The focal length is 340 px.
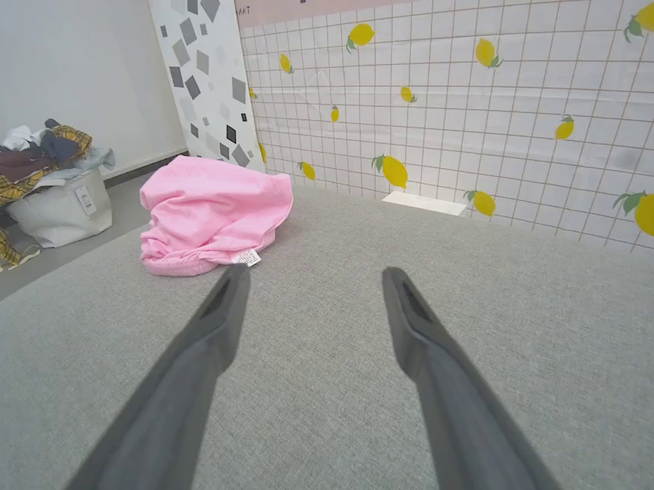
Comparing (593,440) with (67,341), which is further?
(67,341)

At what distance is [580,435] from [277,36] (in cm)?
113.7

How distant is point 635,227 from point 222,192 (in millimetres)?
831

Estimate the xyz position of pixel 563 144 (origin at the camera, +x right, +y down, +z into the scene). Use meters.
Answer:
(0.493, -0.210, 0.728)

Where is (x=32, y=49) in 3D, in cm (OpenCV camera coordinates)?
(-124.7, -83.4, 129.5)

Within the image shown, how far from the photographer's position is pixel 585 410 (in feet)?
0.655

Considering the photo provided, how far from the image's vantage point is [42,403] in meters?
0.245

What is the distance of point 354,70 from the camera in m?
0.919

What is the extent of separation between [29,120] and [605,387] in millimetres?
2006

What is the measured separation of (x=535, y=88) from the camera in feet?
2.333

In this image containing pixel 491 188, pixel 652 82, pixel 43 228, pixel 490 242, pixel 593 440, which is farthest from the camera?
pixel 43 228

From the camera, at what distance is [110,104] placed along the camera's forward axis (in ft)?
5.260

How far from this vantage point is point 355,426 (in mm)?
204

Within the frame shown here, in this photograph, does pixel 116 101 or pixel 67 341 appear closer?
pixel 67 341

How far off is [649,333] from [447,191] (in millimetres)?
723

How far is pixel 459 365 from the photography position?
0.076 m

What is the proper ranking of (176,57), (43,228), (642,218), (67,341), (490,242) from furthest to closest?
(176,57) > (43,228) > (642,218) > (490,242) > (67,341)

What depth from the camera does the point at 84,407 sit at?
237mm

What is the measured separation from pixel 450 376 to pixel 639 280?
0.328 metres

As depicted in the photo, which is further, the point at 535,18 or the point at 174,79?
the point at 174,79

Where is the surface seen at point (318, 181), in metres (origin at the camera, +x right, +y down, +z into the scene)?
(-0.029, -0.223, 1.182)

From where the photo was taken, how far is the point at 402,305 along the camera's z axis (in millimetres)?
94

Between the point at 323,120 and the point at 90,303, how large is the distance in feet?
2.885
